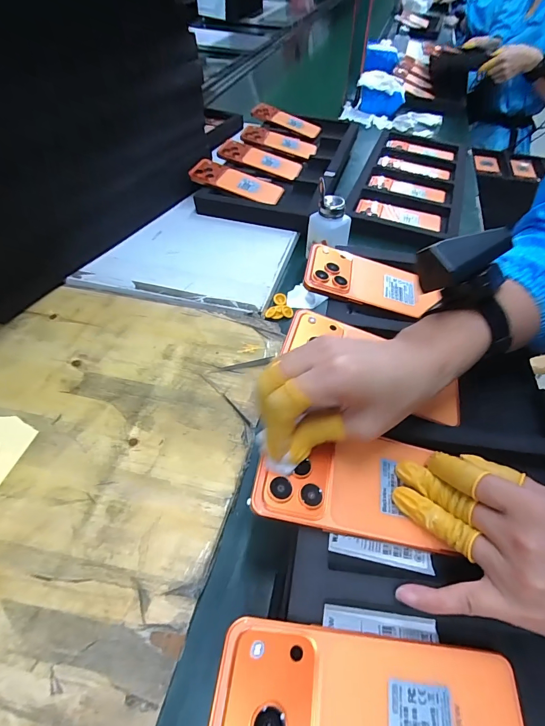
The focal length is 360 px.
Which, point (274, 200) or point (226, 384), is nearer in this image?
point (226, 384)

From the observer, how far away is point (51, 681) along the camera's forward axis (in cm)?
27.8

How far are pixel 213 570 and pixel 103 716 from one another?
11.5 cm

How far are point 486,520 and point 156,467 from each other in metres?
0.314

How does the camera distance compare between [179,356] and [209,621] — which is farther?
[179,356]

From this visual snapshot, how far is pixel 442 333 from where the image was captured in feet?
0.816

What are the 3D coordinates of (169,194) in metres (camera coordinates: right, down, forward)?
(-0.185, -0.311, 0.705)

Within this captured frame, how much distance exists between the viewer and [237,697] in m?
0.161

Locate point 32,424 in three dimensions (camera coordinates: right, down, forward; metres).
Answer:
(-0.265, 0.071, 0.428)

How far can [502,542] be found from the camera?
7.36 inches

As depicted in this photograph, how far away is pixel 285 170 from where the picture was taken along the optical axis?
2.639ft

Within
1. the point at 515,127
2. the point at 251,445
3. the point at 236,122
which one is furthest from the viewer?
the point at 515,127

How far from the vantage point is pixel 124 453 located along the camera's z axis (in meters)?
0.400

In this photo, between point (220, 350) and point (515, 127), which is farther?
point (515, 127)

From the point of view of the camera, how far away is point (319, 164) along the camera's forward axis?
0.800 m

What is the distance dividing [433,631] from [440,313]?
8.39 inches

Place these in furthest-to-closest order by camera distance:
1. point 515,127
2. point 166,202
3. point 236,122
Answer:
point 515,127
point 236,122
point 166,202

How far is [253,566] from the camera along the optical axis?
0.330 meters

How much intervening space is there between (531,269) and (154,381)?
41.1 centimetres

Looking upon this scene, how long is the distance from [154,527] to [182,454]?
0.078 m

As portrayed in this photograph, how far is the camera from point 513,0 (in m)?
1.715

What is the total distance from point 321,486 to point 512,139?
1653mm

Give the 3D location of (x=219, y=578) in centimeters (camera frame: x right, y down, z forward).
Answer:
(-4.6, 19.5, 31.9)
